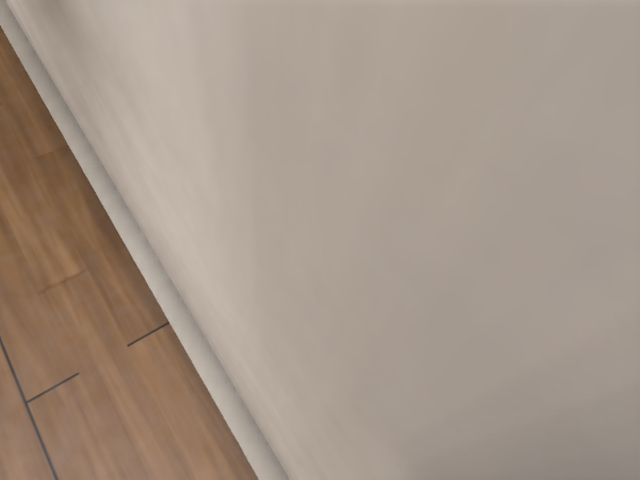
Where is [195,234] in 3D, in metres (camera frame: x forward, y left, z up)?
(0.367, 0.094, 0.004)

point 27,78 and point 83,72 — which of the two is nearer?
point 83,72

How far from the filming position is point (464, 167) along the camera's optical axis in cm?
7.8

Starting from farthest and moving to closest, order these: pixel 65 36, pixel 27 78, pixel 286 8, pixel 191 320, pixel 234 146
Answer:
pixel 27 78
pixel 191 320
pixel 65 36
pixel 234 146
pixel 286 8

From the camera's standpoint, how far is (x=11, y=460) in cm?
85.9

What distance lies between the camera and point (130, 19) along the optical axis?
218 mm

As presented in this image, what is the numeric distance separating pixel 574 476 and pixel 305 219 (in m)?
0.094

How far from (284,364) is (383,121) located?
242mm

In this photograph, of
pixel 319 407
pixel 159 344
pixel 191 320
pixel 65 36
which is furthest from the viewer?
pixel 159 344

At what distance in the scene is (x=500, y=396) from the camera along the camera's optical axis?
0.335 feet

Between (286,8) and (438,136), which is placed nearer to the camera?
(438,136)

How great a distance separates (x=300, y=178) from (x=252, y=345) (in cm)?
27.9

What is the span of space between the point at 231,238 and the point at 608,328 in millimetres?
212

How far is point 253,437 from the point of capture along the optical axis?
80.2 centimetres

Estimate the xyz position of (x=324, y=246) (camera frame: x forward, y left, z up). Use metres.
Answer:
(0.148, -0.001, -0.002)

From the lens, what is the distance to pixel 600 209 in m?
0.060

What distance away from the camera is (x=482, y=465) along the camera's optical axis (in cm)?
12.6

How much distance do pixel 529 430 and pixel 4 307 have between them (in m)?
1.130

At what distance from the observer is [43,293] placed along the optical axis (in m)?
1.013

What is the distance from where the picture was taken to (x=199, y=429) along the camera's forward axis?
0.911 m

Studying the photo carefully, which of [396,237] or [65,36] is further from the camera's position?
[65,36]

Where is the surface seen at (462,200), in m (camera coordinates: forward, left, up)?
(0.082, -0.024, 0.007)

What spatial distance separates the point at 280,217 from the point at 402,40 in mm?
101
